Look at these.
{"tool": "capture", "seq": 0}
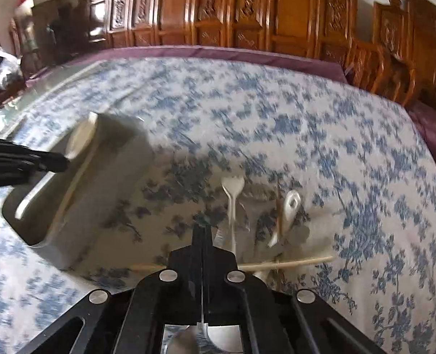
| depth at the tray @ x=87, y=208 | 192 millimeters. |
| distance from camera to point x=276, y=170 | 285 millimeters. |
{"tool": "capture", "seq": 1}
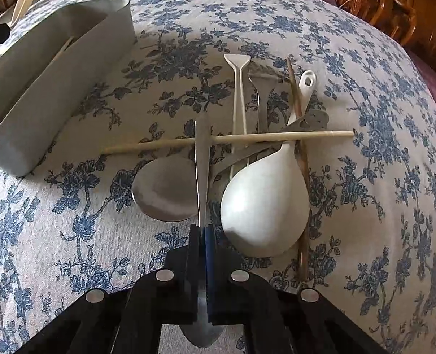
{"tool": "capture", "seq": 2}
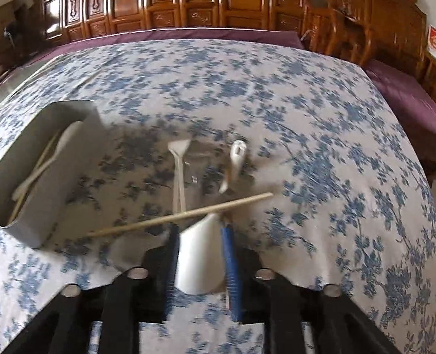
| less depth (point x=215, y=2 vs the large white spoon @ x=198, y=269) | The large white spoon @ x=198, y=269. |
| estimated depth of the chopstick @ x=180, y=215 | 208 millimeters. |
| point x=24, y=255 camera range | 175 millimeters. |
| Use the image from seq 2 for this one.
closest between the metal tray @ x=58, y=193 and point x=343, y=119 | The metal tray @ x=58, y=193. |
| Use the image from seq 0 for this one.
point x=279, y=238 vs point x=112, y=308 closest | Point x=112, y=308. |
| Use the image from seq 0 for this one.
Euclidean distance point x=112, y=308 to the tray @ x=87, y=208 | 162 millimeters. |
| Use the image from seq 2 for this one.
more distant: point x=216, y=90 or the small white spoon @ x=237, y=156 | Point x=216, y=90. |
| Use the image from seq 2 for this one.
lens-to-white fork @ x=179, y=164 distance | 240 millimeters. |
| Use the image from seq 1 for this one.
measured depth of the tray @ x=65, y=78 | 133 millimeters. |
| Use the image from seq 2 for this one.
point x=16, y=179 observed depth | 228 millimeters. |
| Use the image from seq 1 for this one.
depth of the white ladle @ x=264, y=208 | 117 millimeters. |
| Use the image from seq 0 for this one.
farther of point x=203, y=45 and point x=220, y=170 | Point x=203, y=45. |
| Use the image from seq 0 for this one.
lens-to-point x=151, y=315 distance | 59 millimeters. |
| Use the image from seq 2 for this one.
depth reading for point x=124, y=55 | 506 millimeters. |
